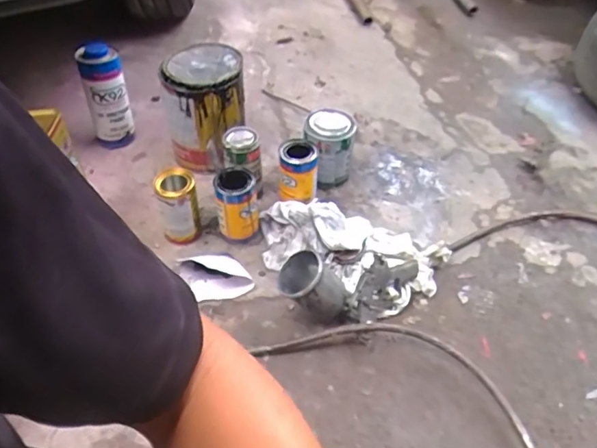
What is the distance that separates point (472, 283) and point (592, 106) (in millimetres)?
697

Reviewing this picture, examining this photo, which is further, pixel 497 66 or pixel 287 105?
pixel 497 66

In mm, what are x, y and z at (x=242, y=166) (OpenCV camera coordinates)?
(-102, -105, 952)

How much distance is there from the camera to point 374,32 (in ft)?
4.995

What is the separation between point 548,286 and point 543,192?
0.754 ft

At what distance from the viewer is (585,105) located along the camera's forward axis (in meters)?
1.272

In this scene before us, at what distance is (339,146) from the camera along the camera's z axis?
0.993 metres

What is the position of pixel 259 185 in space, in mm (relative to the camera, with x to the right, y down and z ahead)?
(-78, -76, 1030)

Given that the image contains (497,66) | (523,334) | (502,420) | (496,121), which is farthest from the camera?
(497,66)

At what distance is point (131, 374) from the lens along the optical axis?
0.252 meters

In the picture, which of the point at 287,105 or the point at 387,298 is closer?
the point at 387,298

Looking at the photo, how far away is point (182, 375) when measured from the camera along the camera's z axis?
0.283m

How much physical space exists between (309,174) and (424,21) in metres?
0.890

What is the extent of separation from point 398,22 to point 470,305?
1.108 m

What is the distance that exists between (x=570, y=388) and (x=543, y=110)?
736mm

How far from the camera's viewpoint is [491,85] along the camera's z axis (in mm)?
1388

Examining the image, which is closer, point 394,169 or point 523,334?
point 523,334

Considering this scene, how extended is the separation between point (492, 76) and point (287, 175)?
2.513ft

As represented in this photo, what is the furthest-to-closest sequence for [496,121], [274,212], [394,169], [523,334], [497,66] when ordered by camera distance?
[497,66] → [496,121] → [394,169] → [274,212] → [523,334]

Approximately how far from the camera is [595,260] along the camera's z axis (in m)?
0.941

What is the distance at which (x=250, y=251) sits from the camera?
3.056 ft

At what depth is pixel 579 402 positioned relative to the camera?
77.9 centimetres

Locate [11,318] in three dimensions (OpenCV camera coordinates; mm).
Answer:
(-115, 38, 210)
